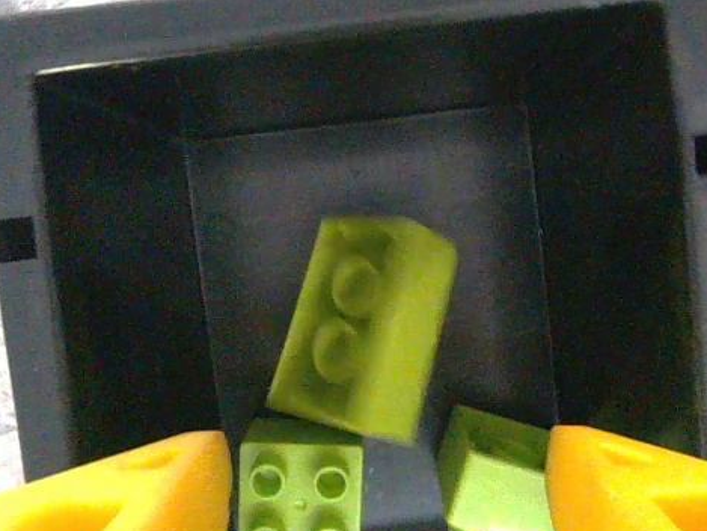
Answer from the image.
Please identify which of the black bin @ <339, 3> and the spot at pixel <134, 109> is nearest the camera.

That's the black bin @ <339, 3>.

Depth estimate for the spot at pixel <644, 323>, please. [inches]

Close to 4.5in.

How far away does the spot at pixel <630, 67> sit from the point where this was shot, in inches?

Looks like 4.2in.

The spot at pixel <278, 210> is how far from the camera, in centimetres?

Somewhere near 16.9cm.

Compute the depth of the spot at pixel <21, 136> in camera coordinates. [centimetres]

9.4cm.

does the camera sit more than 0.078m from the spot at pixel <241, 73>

yep

